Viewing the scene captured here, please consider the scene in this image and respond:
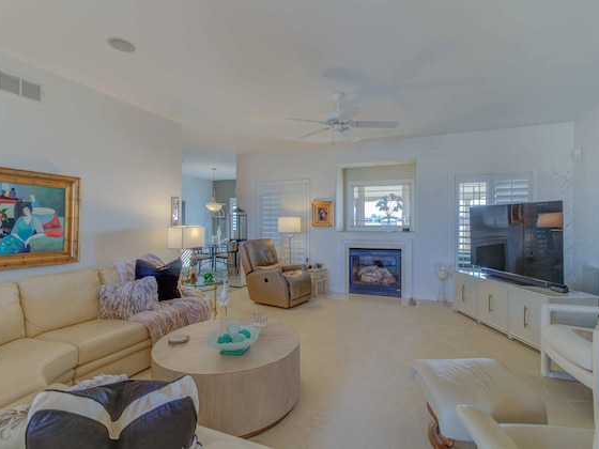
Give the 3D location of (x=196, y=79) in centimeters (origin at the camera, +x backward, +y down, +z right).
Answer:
(-317, -146, -104)

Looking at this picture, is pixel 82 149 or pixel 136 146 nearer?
pixel 82 149

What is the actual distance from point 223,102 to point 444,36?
245 cm

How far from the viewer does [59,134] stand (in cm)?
317

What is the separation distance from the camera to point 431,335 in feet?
12.2

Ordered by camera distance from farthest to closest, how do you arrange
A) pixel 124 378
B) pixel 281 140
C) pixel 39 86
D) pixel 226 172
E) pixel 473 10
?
pixel 226 172 > pixel 281 140 > pixel 39 86 > pixel 473 10 > pixel 124 378

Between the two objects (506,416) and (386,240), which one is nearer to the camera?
(506,416)

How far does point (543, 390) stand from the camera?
2527 mm

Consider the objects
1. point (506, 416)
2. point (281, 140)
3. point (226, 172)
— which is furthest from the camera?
point (226, 172)

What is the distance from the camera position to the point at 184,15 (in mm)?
2191

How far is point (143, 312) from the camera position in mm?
2976

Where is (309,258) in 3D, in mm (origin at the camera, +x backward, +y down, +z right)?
(-6163, 659, 204)

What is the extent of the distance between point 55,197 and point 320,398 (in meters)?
3.11

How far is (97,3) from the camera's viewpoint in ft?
6.86

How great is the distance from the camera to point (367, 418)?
84.9 inches

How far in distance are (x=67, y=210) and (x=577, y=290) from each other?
5.98 meters

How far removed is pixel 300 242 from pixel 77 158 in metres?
3.91

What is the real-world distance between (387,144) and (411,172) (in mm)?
709

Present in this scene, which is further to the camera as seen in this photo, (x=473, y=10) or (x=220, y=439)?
(x=473, y=10)

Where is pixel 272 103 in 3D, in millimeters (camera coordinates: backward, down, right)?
(-3787, -1465, -326)

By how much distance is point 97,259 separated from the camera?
11.6 ft

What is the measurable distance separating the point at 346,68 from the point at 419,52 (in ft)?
2.12

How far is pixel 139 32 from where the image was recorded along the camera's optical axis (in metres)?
2.40
